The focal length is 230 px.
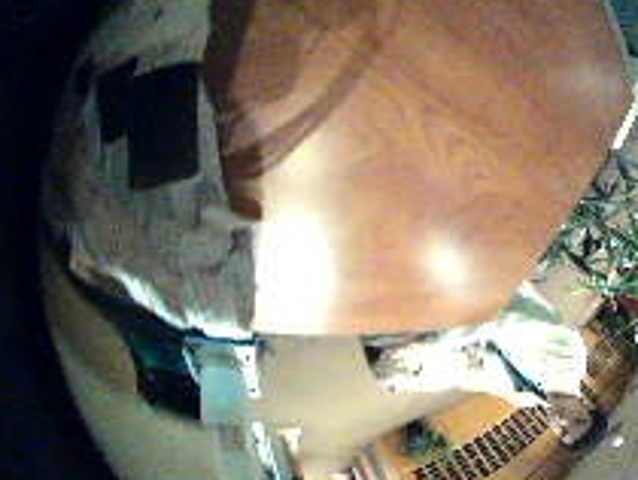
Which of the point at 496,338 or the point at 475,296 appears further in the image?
the point at 496,338

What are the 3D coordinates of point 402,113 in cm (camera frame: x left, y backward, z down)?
(-6.1, -17.3, -10.9)

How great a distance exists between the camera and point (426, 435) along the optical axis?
10.150 feet

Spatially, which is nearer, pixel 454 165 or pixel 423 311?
pixel 454 165

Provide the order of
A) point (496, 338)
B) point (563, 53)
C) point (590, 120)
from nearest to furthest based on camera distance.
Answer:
point (563, 53) → point (590, 120) → point (496, 338)

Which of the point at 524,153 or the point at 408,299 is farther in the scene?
the point at 408,299

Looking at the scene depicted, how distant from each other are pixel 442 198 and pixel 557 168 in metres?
0.207

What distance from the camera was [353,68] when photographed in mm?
156

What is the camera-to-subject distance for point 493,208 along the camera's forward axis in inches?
8.93

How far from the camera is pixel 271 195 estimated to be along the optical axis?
0.213 metres

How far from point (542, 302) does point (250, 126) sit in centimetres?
101.1

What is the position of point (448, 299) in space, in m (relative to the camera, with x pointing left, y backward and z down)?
(-0.194, -0.318, 0.099)

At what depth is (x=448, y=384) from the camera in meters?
0.730

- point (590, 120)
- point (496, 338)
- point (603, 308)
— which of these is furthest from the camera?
point (603, 308)

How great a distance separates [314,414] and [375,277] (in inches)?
111.79

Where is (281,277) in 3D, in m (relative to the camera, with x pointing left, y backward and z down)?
(0.041, -0.263, 0.039)

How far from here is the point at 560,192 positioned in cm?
21.2

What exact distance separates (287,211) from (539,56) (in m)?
0.310

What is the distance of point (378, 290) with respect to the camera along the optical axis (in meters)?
0.287

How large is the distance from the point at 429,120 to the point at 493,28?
11.5 cm

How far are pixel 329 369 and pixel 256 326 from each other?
182.0 centimetres

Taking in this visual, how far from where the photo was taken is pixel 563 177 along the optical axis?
197mm

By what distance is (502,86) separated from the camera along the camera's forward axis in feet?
0.477
